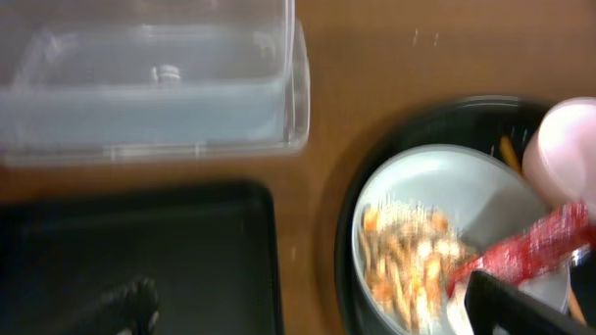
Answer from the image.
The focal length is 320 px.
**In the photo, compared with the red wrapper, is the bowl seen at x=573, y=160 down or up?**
Up.

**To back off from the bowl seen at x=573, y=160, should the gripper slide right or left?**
Left.

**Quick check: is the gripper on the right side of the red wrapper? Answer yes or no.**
No.

